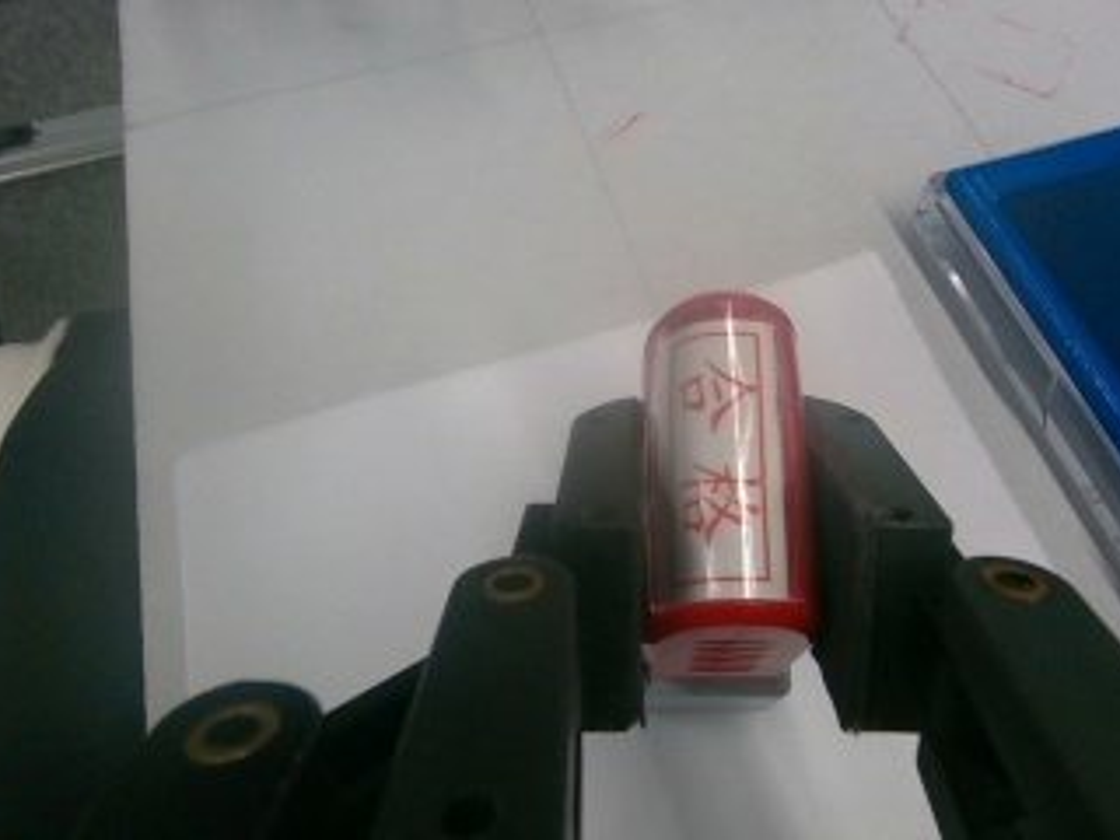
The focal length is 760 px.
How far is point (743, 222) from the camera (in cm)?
17.4
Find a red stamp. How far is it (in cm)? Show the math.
Pixel: (726, 481)
Edges: (729, 292), (729, 677)
Size in pixels = 677 − 292 = 385 px
Physical size ≈ 4.7 cm
Depth = focal length × physical size ÷ size in pixels = 760 × 4.7 ÷ 385 = 9.3 cm
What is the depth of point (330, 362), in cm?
15.7
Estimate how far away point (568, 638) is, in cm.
6.3
